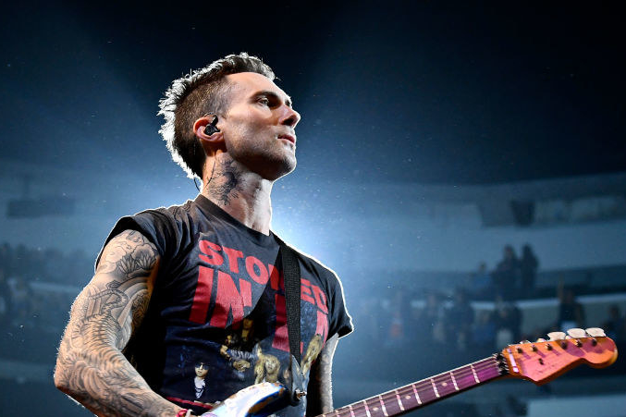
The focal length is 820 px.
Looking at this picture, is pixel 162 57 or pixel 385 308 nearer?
pixel 162 57

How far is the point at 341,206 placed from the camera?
9.06 m

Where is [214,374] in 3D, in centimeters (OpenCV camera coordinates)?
(-29, 50, 245)

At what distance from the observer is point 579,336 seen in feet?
8.10

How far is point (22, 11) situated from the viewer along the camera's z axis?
8673 millimetres

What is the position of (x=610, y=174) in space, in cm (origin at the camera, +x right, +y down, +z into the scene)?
(510, -58, 1456)

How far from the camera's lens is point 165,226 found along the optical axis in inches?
102

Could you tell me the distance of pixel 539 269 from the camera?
15384 mm

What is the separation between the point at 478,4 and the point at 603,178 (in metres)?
6.90

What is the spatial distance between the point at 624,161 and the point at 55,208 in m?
9.52

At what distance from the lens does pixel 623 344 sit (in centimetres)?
1317

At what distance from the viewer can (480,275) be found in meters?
14.1

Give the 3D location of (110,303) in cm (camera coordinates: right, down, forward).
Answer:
(-58, 27, 231)

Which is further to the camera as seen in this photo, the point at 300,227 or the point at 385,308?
the point at 385,308

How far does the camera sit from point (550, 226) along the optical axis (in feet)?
52.4

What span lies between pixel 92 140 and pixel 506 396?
29.8 feet

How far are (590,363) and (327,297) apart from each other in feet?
3.24

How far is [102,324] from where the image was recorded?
2.25 m

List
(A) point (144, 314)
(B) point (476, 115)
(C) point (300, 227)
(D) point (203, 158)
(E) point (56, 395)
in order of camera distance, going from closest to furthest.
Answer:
(A) point (144, 314)
(D) point (203, 158)
(C) point (300, 227)
(B) point (476, 115)
(E) point (56, 395)

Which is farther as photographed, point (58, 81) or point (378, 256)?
point (378, 256)

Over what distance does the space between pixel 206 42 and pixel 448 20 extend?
8.68 feet

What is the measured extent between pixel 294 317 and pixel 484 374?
0.65 metres

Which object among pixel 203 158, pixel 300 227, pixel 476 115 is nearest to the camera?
pixel 203 158
